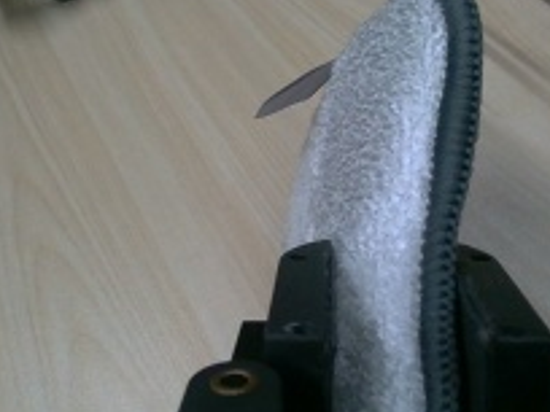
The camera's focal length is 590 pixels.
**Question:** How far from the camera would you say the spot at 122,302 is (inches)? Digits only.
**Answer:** 7.9

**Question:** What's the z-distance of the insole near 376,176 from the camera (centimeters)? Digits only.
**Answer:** 9.8

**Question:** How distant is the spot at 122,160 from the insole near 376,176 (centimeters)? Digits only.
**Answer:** 16.2

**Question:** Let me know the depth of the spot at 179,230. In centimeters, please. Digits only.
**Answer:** 21.2

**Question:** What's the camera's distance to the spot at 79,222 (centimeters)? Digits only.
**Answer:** 22.6

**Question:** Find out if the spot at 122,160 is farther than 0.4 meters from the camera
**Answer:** no

